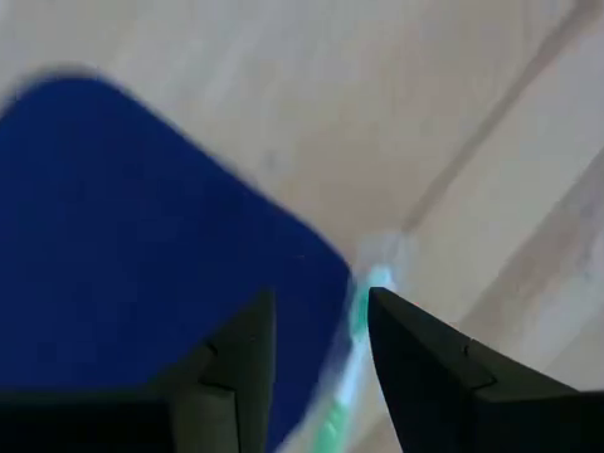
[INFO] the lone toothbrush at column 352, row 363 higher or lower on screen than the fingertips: lower
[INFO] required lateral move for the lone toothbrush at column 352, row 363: right
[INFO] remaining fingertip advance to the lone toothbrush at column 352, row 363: 6cm
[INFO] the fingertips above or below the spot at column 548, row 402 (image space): above
